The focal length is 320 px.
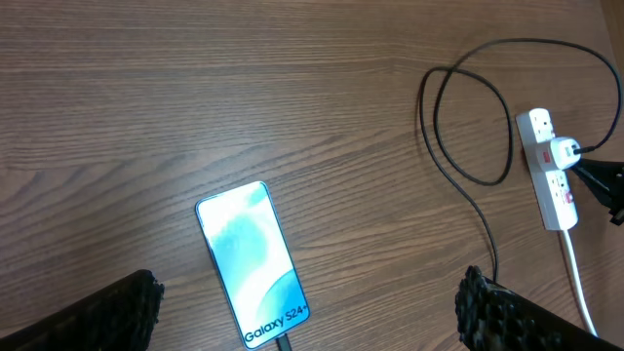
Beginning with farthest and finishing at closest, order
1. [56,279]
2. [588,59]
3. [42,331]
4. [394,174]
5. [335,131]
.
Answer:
[588,59] > [394,174] > [335,131] > [56,279] > [42,331]

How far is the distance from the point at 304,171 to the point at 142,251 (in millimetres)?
184

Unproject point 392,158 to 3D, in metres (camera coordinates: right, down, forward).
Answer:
(0.107, -0.024, 0.425)

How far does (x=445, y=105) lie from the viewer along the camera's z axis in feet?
1.58

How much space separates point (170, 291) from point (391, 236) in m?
0.26

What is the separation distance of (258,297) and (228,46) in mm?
275

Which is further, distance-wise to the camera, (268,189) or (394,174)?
(394,174)

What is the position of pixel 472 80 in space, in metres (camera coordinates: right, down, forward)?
(0.260, -0.156, 0.514)

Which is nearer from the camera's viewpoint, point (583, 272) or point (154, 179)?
point (154, 179)

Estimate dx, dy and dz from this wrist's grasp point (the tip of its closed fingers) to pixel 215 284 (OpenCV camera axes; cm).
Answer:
(-9.6, 7.4, 22.0)

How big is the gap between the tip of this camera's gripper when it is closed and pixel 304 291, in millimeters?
271

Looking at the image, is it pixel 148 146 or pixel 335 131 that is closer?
pixel 148 146

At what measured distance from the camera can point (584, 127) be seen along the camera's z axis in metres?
0.63

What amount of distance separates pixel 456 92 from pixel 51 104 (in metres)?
0.51

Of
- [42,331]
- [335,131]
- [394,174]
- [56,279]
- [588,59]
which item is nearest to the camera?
[42,331]

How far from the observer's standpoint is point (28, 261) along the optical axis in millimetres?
259

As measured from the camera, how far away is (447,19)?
0.51 meters

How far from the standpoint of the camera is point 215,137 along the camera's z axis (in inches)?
13.20

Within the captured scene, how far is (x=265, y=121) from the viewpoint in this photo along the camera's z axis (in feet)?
1.18

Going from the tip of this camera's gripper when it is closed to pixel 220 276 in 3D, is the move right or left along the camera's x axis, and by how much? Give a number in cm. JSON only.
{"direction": "left", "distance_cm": 9.0}

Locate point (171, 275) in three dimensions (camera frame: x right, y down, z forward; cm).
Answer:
(-13.5, 9.4, 30.0)

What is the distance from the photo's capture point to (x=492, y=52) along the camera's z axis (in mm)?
547

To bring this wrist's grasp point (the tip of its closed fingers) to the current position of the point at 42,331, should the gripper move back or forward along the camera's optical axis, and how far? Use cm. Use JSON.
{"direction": "back", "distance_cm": 3.6}

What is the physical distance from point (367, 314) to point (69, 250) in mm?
312

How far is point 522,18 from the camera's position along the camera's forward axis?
23.60 inches

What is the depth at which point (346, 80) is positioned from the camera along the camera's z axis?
413mm

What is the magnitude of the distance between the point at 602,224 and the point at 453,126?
40.4cm
